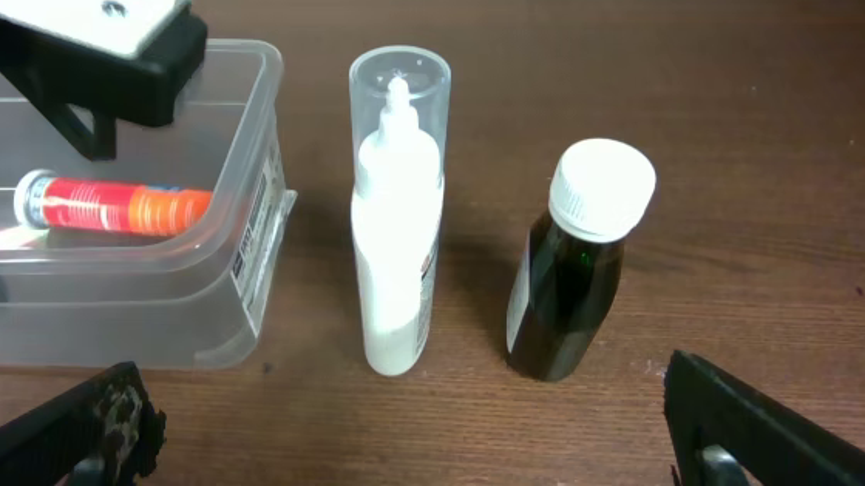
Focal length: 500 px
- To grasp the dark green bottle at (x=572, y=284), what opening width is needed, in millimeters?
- 34mm
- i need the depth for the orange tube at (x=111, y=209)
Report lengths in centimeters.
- The orange tube at (x=111, y=209) sits about 26.3cm away.
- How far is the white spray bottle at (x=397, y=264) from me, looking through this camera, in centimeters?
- I'd say 16.9cm.
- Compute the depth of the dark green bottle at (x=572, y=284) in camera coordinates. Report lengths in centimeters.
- About 17.7cm.
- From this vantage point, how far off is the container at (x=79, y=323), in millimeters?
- 187mm, roughly.
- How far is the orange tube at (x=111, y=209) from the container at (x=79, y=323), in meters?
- About 0.091m.
